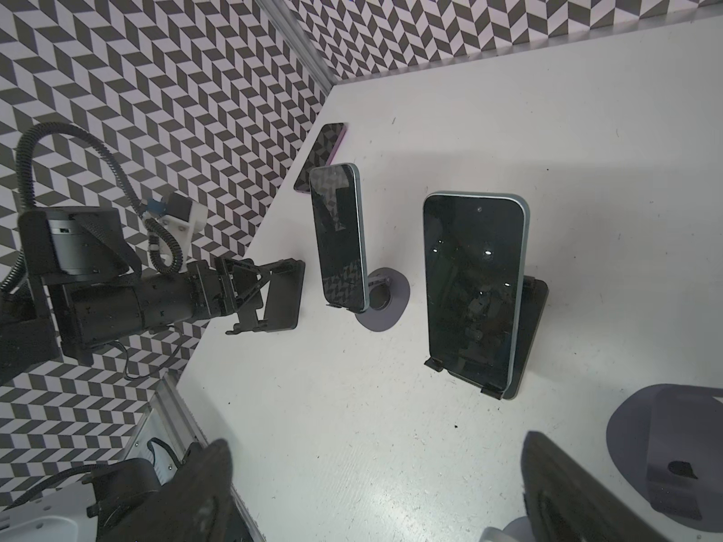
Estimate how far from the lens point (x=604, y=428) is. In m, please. 0.236 m.
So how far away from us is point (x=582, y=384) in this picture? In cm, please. 25.5 cm.
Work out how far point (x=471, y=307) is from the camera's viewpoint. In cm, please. 22.3 cm.
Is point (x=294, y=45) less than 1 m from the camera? Yes.
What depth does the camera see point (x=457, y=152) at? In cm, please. 43.0 cm.
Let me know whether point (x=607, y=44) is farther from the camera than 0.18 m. Yes.
